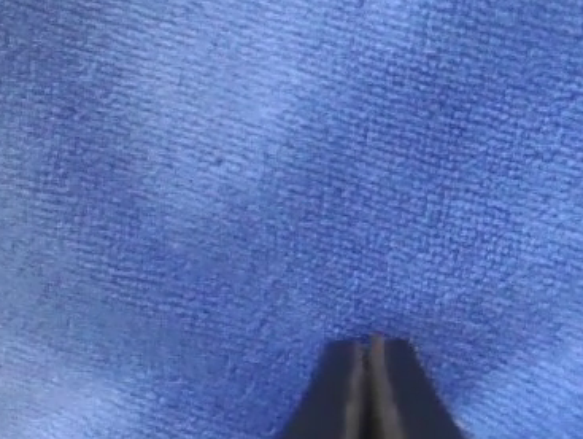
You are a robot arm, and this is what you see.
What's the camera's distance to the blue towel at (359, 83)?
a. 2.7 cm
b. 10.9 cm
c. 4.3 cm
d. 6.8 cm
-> b.
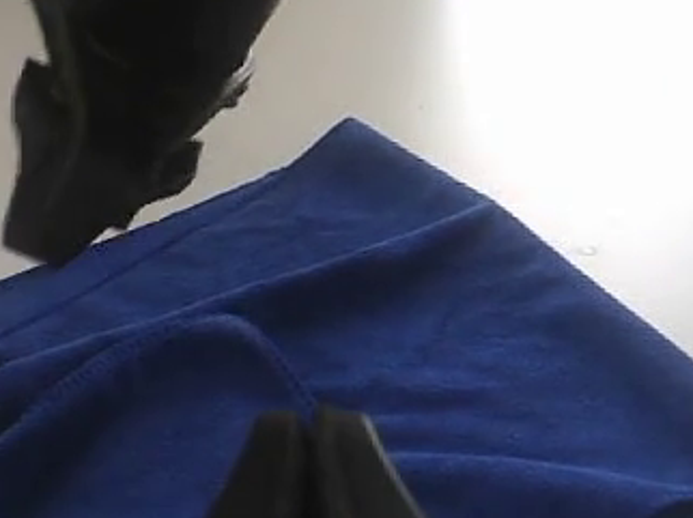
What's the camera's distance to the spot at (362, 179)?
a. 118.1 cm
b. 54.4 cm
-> b.
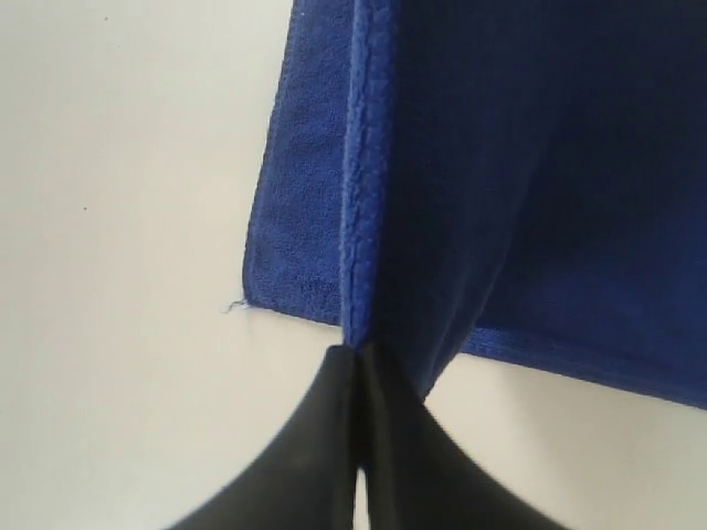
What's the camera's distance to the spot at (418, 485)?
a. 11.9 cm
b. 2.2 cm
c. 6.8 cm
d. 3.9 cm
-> c.
